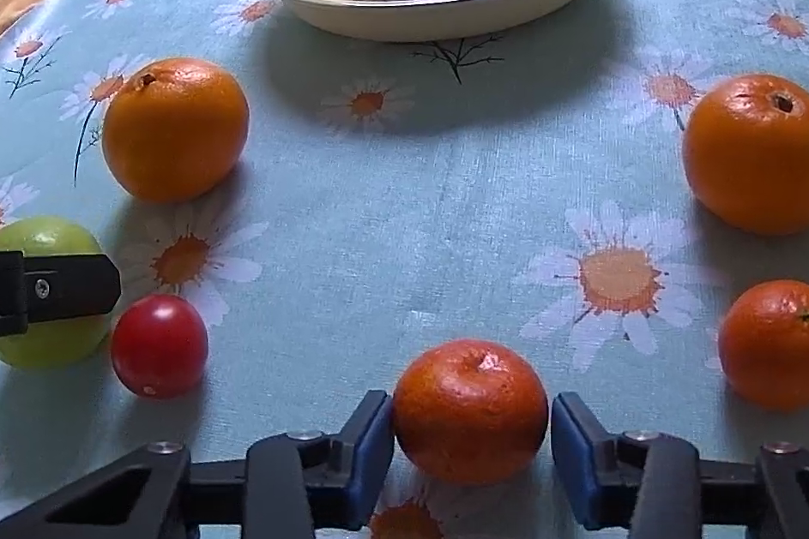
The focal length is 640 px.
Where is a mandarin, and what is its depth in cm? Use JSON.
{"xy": [471, 409], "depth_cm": 12.8}
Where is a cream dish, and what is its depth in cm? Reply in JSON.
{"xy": [322, 12], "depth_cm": 26.4}
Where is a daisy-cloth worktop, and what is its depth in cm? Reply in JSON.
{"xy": [485, 175], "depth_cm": 23.2}
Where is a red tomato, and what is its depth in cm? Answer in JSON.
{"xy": [159, 346], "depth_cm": 17.1}
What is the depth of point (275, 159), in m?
0.248
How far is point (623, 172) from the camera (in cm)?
22.6
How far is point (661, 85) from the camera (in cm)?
25.7
